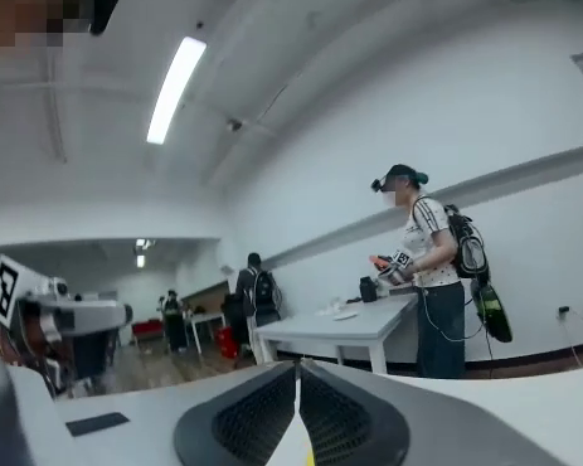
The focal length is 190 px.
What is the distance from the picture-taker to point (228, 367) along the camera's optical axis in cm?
241.6

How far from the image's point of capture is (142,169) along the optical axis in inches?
106.93

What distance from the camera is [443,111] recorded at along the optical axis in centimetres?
122.0

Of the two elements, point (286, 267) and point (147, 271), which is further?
point (147, 271)

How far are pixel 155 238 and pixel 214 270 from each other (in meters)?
1.682

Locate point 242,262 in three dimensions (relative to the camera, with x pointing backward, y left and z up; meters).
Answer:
(-3.212, 0.852, -0.498)

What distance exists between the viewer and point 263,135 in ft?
8.831

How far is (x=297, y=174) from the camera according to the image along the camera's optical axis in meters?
2.354

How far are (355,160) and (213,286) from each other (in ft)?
13.406

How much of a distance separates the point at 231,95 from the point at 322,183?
5.211ft

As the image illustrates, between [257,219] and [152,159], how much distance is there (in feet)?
6.864

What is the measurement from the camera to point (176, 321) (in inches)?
161.77

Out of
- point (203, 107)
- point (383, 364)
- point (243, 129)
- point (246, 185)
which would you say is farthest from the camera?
point (246, 185)

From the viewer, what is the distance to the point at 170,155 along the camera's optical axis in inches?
106.54

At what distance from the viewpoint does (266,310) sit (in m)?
2.100

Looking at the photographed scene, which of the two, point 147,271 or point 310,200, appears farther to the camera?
point 147,271

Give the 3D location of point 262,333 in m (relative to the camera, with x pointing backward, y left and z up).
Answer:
(-1.270, 0.220, -0.731)

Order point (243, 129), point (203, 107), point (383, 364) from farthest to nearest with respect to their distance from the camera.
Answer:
1. point (243, 129)
2. point (203, 107)
3. point (383, 364)

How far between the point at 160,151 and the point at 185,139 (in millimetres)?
450

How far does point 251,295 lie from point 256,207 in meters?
1.380

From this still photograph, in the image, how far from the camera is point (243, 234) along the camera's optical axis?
10.402ft

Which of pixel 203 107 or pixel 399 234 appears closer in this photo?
pixel 399 234

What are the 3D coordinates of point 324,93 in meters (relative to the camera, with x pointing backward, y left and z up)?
(-2.088, -0.374, 1.692)
